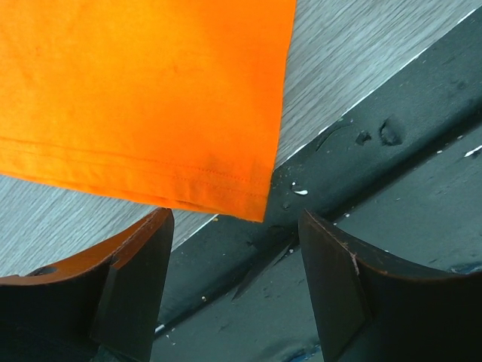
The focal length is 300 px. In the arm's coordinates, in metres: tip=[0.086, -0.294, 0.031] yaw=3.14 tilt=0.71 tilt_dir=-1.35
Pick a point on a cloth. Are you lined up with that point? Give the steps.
Cloth: pixel (141, 101)
Spot straight below the gripper: (239, 212)
Offset right in the picture ≈ -0.056 m
Offset up in the picture ≈ 0.060 m
Picture right, in the arm's axes = (cos(yaw), sin(yaw)) = (cos(3.14), sin(3.14)) = (-1.000, 0.002)
Picture up, in the arm's axes = (-sin(yaw), cos(yaw)) = (-0.002, -1.000)
Move = offset right · picture right + offset up · picture up = -0.056 · (-1.000, 0.002) + 0.060 · (-0.002, -1.000) = (0.056, -0.060) m
Goal = tip + move = (0.086, -0.294) + (0.056, -0.060) = (0.142, -0.354) m
Length of the move = √(0.056² + (-0.060)²) = 0.082 m
Lined up (within 0.02 m)? 0.082 ≥ 0.02, so no
